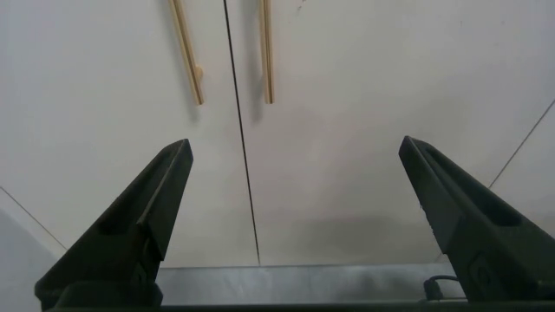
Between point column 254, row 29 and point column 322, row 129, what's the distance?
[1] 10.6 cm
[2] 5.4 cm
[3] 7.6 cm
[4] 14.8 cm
[4] 14.8 cm
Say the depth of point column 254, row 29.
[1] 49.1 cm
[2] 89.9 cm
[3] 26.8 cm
[3] 26.8 cm
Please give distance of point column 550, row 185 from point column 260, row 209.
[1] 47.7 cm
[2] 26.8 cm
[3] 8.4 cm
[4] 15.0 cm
[1] 47.7 cm
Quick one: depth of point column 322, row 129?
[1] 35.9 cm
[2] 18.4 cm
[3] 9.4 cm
[1] 35.9 cm
